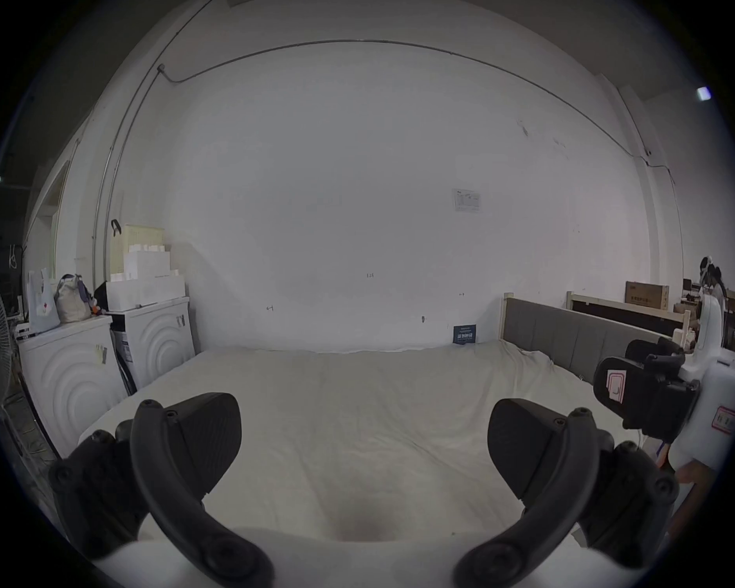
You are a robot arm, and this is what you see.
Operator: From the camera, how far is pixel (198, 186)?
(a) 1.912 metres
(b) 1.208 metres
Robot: b
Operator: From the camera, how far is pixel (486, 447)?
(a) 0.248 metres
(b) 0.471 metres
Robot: b
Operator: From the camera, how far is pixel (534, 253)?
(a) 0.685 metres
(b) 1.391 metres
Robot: b
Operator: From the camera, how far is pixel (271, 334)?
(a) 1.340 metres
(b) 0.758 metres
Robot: a
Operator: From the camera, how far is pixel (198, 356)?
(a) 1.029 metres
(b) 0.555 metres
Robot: a
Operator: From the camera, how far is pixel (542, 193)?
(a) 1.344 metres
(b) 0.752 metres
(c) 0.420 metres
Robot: a
